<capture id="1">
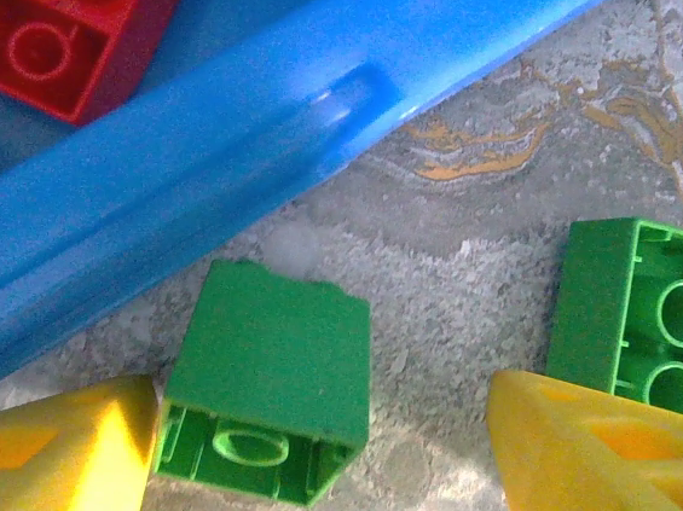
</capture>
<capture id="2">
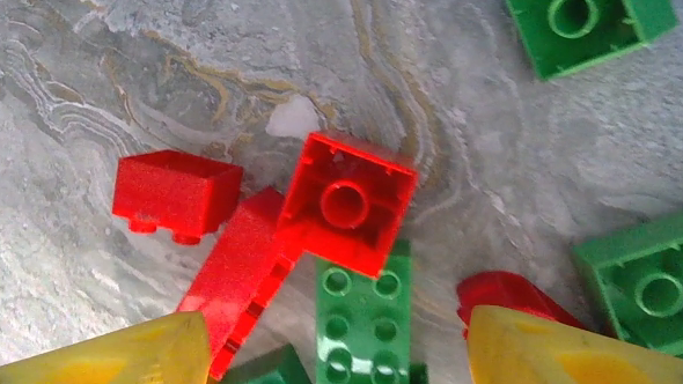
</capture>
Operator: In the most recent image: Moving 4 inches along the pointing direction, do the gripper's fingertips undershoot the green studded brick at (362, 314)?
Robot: nope
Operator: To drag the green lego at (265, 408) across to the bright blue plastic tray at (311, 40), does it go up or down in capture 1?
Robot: up
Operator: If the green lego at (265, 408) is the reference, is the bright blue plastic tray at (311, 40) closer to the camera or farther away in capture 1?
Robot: closer
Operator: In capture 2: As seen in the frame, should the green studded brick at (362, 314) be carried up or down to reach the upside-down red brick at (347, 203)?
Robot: up
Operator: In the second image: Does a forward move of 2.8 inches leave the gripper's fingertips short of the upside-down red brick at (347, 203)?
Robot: nope
